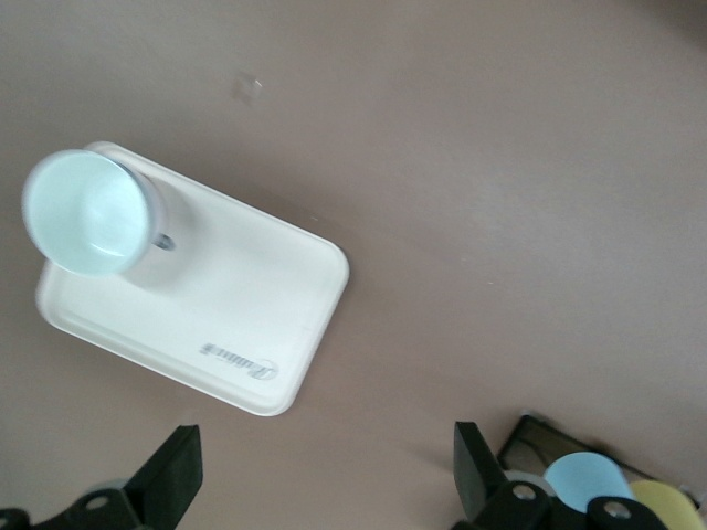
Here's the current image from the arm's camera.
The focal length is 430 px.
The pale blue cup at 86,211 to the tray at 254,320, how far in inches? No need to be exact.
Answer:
8
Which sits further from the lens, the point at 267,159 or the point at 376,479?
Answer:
point at 376,479
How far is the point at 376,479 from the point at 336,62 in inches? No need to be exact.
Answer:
18
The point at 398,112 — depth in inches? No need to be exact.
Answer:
17
